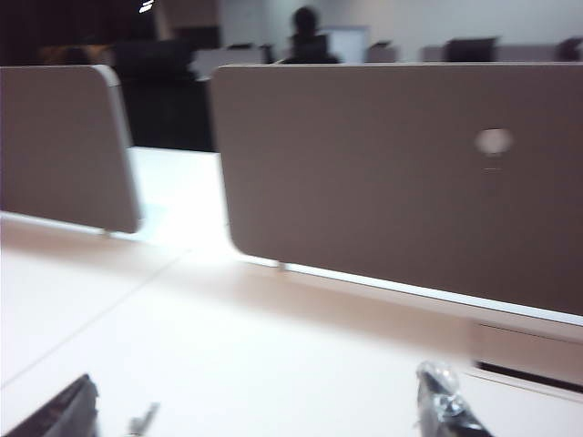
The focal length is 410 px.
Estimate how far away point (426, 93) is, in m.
0.532
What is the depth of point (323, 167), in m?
0.625
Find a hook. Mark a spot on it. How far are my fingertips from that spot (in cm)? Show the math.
Where the fingertips would meet: at (258, 378), depth ≈ 9.6 cm
Hook: at (494, 140), depth ≈ 52.1 cm
Forward = object depth − fingertip depth = 52.1 − 9.6 = 42.5 cm
Right of the fingertips ≈ 25.6 cm
Down from the fingertips ≈ -13.3 cm
Straight-line distance = √(forward² + right² + down²) = √(42.5² + 25.6² + (-13.3)²) = 51.4 cm
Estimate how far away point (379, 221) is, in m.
0.621
